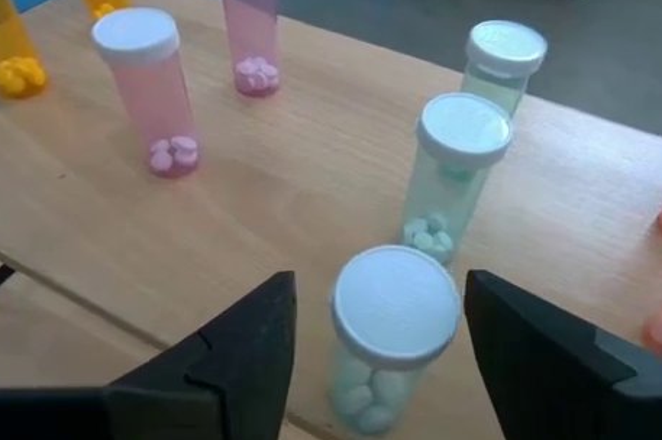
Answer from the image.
Measured from the camera, the teal-green bottle near (390, 327) is 90 mm away.
